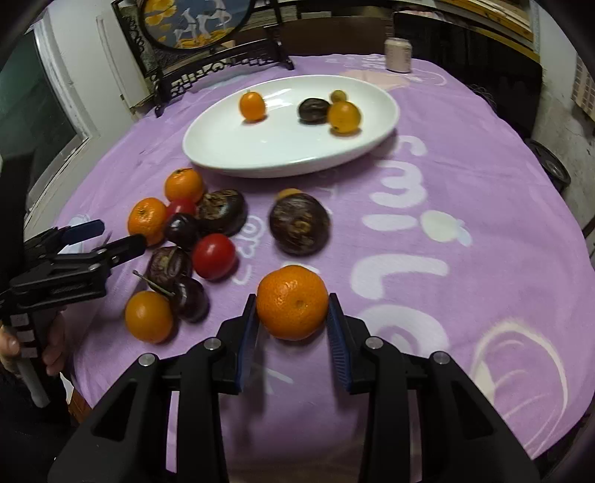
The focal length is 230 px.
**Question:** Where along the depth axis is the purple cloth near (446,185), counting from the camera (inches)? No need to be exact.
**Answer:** 7 inches.

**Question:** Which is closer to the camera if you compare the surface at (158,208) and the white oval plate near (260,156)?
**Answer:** The surface at (158,208).

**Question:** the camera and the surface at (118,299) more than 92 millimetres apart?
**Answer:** Yep.

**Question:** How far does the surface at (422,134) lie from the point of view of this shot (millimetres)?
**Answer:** 215 millimetres.

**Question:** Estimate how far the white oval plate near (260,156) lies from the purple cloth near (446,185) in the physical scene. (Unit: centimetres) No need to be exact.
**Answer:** 19 centimetres.

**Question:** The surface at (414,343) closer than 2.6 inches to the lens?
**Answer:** Nope.

